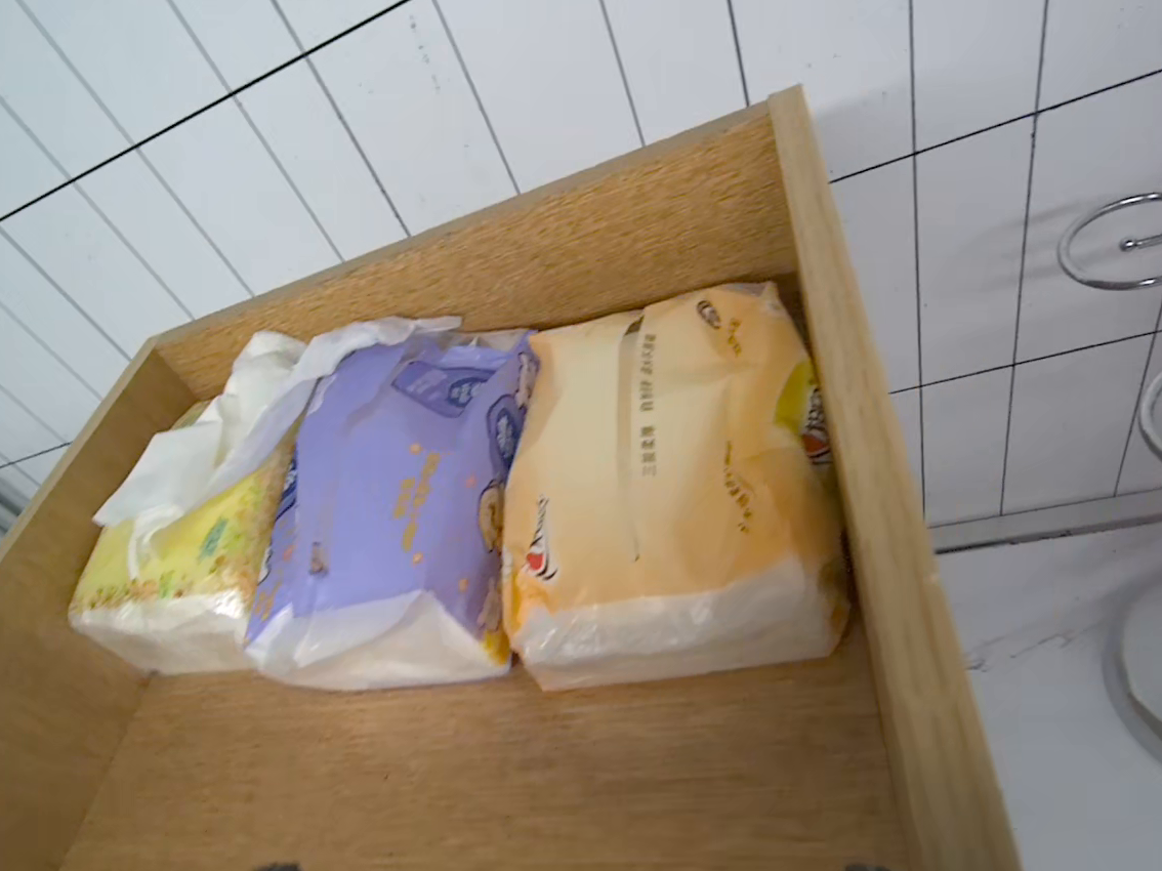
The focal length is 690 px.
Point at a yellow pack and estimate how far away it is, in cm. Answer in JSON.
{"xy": [673, 519], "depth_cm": 19.9}
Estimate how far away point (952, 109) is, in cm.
35.4
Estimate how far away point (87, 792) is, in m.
0.28
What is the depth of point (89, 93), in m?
0.40
